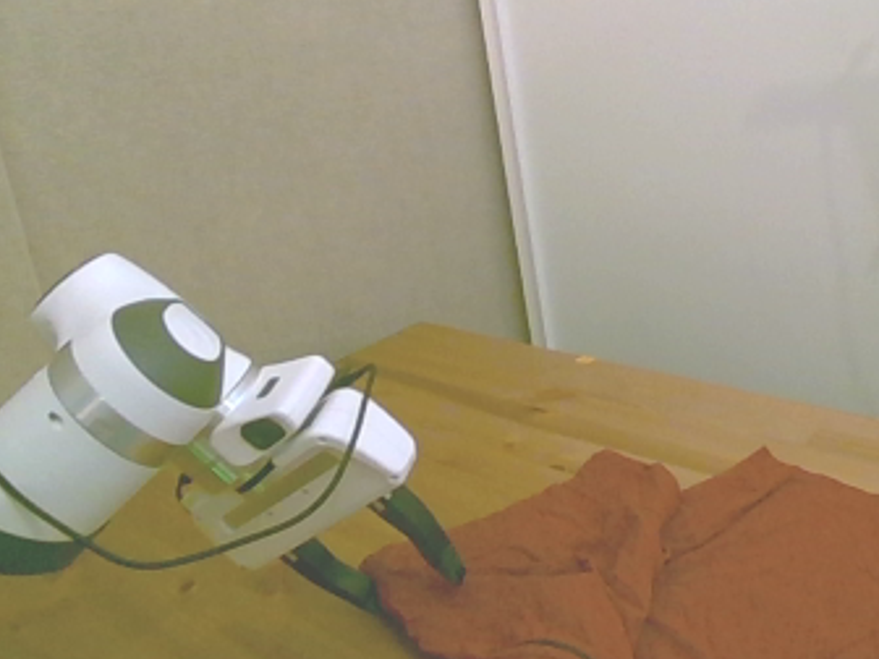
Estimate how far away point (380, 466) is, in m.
0.707
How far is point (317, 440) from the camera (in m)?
0.707
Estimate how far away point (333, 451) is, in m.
0.713
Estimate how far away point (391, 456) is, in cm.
71.2
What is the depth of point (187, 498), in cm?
80.3
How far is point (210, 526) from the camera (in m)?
0.790
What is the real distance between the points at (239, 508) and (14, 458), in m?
0.207
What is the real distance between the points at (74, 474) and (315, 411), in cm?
15.6
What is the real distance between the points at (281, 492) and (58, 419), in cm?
19.2
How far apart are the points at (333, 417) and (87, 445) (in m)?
0.157
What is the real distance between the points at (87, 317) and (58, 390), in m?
0.052
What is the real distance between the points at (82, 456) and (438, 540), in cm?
26.9
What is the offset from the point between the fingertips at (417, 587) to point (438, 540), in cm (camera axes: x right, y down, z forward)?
2.0, -4.6, -3.0
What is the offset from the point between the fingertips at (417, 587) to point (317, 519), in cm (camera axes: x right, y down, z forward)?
-6.6, -6.5, -4.3
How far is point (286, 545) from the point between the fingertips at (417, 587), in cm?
10.5
